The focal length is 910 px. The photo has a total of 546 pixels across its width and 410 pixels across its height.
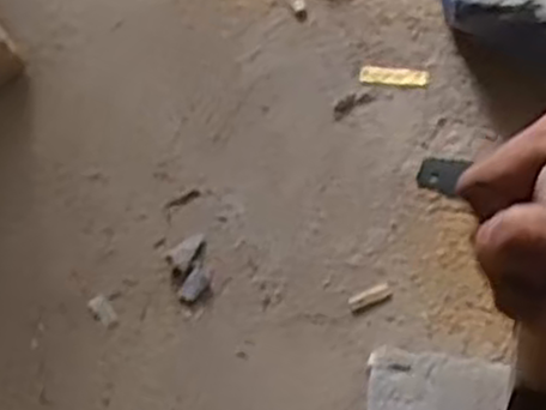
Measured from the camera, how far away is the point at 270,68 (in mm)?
799

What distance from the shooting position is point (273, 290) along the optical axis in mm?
707

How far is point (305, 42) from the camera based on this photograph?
804 millimetres

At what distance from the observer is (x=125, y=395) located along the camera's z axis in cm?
68.6

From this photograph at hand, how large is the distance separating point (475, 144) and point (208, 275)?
0.784ft

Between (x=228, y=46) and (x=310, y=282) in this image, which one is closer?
(x=310, y=282)

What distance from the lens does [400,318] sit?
67.8cm

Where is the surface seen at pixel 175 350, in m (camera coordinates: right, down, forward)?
(-0.073, 0.110, 0.697)

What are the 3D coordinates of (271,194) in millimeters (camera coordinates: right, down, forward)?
(-1, -8, 746)

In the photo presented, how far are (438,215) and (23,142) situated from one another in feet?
1.154

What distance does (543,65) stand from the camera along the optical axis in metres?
0.723

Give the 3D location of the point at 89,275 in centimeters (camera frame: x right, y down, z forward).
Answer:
(-14.2, 5.6, 73.6)

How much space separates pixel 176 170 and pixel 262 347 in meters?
0.172

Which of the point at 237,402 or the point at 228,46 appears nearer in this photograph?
the point at 237,402

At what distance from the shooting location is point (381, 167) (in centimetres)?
73.9

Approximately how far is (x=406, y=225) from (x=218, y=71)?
21.7 cm

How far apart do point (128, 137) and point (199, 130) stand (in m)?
0.059

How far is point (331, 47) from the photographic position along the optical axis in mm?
796

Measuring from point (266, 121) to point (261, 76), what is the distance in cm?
4.4

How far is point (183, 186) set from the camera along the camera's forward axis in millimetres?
762
